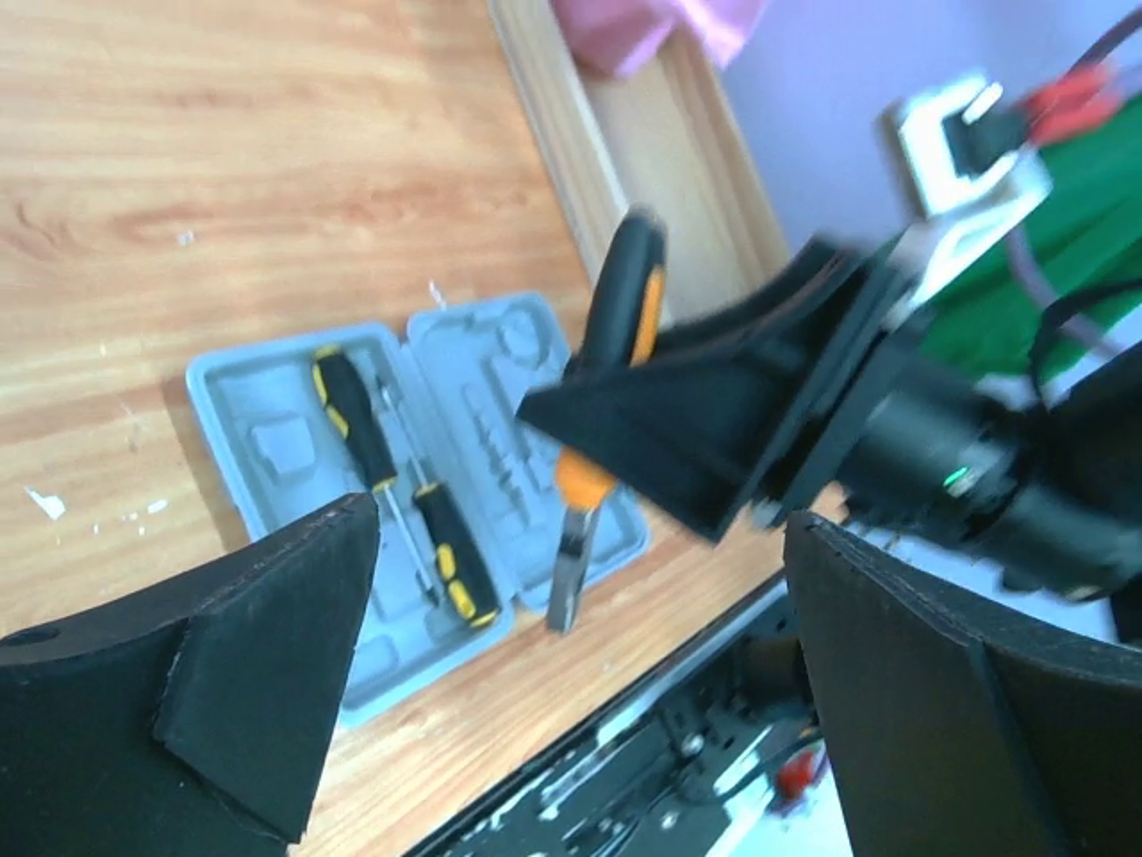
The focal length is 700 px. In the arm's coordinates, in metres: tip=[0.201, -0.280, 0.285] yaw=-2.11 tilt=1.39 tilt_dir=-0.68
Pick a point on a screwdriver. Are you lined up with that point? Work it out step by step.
Screwdriver: at (625, 311)
Spot straight below the gripper: (247, 660)
Error right in the image ≈ 0.040 m
Error up in the image ≈ 0.091 m
Image right, in the arm's axes = (cos(yaw), sin(yaw)) = (cos(-2.11), sin(-2.11)) = (-0.513, -0.858)
Image up, in the arm's axes = (-sin(yaw), cos(yaw)) = (0.858, -0.513)
Move = error right × image right + error up × image up = 0.040 × (-0.513, -0.858) + 0.091 × (0.858, -0.513) = (0.058, -0.081) m
Goal = tip + move = (0.201, -0.280) + (0.058, -0.081) = (0.259, -0.361) m
Distance to move = √(0.058² + (-0.081)²) = 0.100 m
Lined up (within 0.02 m)? 0.100 ≥ 0.02, so no
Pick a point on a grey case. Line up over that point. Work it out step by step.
Grey case: at (466, 366)
Spot straight below the gripper: (247, 660)
Error right in the image ≈ 0.092 m
Error up in the image ≈ 0.198 m
Image right, in the arm's axes = (cos(yaw), sin(yaw)) = (cos(-2.11), sin(-2.11)) = (-0.513, -0.858)
Image up, in the arm's axes = (-sin(yaw), cos(yaw)) = (0.858, -0.513)
Move = error right × image right + error up × image up = 0.092 × (-0.513, -0.858) + 0.198 × (0.858, -0.513) = (0.123, -0.181) m
Goal = tip + move = (0.201, -0.280) + (0.123, -0.181) = (0.324, -0.461) m
Distance to move = √(0.123² + (-0.181)²) = 0.219 m
Lined up already (within 0.02 m)? 0.219 ≥ 0.02, so no
